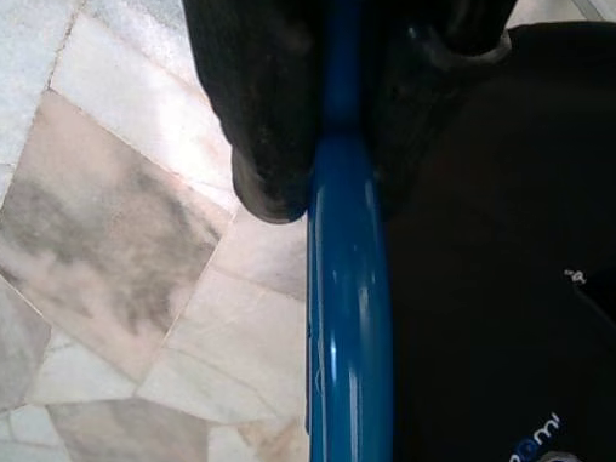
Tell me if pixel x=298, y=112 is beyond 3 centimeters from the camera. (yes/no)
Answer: yes
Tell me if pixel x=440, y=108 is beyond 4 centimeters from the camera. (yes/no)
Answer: yes
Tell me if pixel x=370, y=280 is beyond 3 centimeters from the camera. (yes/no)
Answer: yes
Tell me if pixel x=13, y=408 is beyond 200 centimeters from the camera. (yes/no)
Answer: no
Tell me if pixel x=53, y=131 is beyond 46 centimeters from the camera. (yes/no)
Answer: yes
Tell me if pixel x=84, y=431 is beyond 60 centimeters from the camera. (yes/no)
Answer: yes
